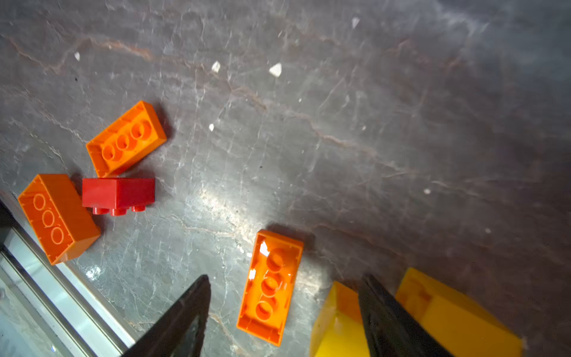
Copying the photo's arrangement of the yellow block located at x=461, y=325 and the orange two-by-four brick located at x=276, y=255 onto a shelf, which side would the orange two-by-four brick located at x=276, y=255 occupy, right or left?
Left

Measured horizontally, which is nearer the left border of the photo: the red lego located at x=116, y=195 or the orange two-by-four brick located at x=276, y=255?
The red lego

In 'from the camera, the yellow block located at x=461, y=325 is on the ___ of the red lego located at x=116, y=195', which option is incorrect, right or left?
Left

